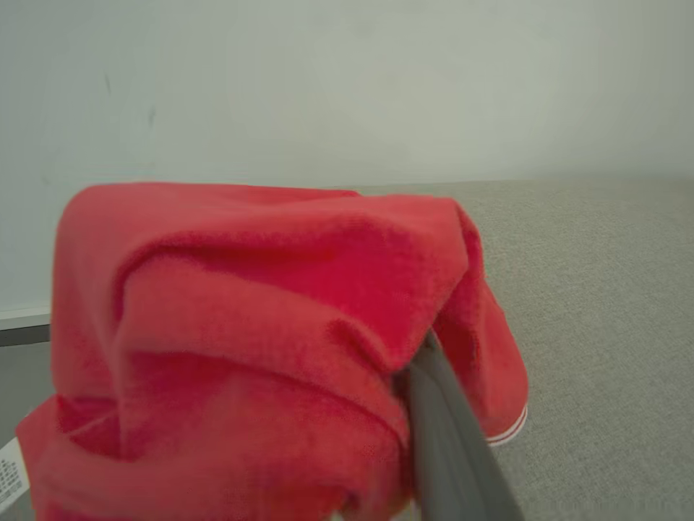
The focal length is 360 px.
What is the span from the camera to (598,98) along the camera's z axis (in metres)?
0.430

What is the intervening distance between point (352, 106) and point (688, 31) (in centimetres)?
42.6

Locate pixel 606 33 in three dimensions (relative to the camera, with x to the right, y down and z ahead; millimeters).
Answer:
(298, -265, 380)

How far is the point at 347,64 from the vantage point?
1.251 feet

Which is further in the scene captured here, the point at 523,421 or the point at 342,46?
the point at 342,46

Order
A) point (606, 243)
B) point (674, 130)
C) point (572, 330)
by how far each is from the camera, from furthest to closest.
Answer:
point (674, 130) → point (606, 243) → point (572, 330)

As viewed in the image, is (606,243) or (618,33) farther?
(618,33)

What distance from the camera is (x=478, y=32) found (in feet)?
1.215

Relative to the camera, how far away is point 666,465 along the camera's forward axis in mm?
121

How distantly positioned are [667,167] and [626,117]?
0.494 feet

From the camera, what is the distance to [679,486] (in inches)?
4.52

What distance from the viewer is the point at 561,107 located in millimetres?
435

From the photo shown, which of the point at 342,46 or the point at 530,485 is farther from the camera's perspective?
the point at 342,46

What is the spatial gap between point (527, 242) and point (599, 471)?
14.1cm

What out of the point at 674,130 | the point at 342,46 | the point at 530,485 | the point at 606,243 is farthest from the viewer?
the point at 674,130

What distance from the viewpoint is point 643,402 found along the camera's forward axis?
5.53 inches

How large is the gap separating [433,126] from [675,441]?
393mm

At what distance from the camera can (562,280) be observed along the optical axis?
0.196m

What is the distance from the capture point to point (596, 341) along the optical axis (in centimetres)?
16.5

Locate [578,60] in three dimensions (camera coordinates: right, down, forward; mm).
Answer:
(275, -241, 398)

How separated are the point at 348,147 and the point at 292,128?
6.8 centimetres

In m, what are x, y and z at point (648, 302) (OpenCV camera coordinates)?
(0.179, 0.024, 0.185)

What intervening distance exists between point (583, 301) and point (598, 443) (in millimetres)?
83
